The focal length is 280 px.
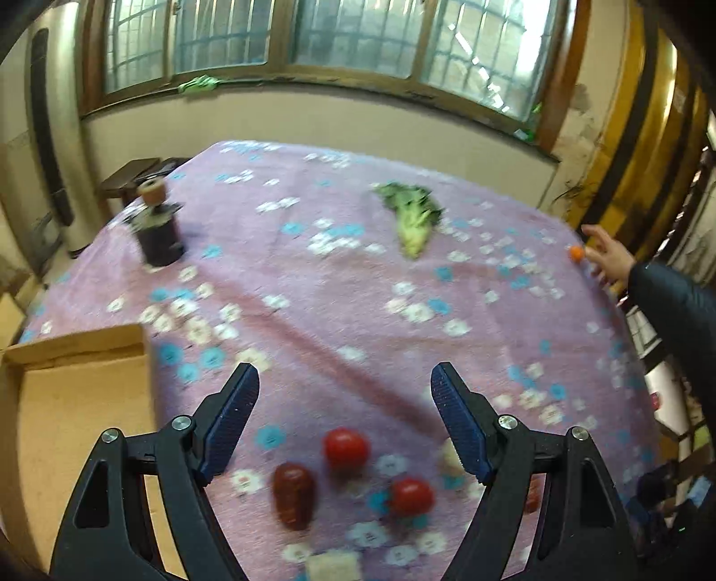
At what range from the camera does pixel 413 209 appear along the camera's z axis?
0.377 metres

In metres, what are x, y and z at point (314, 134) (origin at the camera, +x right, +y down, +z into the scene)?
(-0.133, -0.703, 1.072)

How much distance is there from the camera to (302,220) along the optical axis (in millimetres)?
359

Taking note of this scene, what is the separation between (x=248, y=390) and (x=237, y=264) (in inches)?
8.58

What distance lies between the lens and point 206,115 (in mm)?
1004

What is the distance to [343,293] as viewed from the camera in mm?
281

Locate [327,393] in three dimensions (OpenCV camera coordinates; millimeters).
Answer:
(-13, 80, 208)

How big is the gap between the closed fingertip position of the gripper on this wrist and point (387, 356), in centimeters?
11.3

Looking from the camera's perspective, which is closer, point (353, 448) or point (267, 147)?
point (353, 448)

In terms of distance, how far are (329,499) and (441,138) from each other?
1263mm

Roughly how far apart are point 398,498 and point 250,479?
0.102 m

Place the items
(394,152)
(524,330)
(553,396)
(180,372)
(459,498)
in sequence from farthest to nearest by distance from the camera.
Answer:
(394,152)
(524,330)
(553,396)
(180,372)
(459,498)

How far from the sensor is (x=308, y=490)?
0.139 metres

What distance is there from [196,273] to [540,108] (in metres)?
1.459

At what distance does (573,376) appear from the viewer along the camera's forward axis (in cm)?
24.3

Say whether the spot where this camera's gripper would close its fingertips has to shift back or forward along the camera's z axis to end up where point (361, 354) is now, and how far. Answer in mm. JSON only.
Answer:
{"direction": "forward", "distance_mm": 101}

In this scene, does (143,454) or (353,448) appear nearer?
(143,454)

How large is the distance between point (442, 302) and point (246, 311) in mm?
205

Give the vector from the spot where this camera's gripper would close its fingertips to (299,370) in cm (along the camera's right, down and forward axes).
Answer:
(-3.6, 2.8, 8.6)

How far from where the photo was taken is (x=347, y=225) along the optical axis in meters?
0.365

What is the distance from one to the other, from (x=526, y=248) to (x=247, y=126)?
4.006 ft

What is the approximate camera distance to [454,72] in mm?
936

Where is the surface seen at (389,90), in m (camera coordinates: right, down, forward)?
(0.190, -0.853, 0.923)

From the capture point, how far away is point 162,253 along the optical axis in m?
0.259

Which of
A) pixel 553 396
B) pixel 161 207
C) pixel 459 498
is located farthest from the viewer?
pixel 161 207

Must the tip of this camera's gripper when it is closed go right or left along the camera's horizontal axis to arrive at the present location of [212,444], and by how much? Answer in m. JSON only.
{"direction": "left", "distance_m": 0.038}

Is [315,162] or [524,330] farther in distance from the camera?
[315,162]
